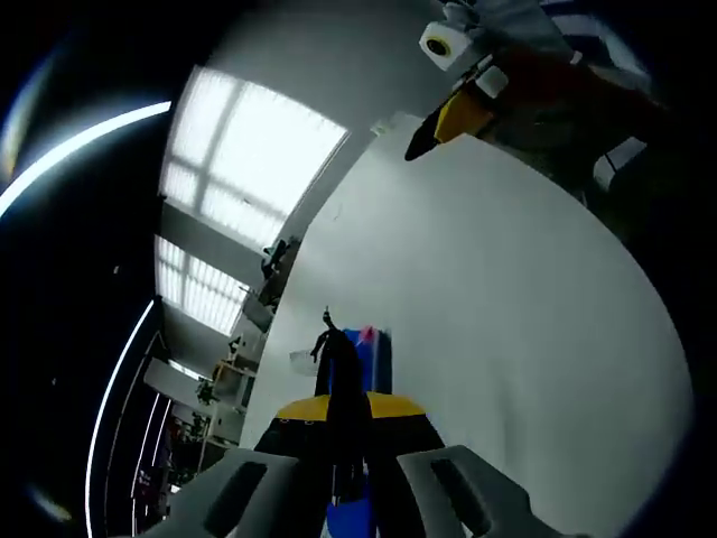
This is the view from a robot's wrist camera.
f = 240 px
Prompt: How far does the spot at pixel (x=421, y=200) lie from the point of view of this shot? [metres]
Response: 0.45

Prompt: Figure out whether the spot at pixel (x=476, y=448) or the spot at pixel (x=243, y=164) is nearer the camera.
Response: spot at pixel (x=476, y=448)

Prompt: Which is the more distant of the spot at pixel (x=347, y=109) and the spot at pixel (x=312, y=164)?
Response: spot at pixel (x=312, y=164)

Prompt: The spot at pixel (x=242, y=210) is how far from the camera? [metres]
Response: 2.39

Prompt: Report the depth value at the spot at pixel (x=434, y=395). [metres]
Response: 0.22

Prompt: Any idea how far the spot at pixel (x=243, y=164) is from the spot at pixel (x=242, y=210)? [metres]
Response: 0.55

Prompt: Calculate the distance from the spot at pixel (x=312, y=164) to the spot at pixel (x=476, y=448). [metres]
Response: 2.34

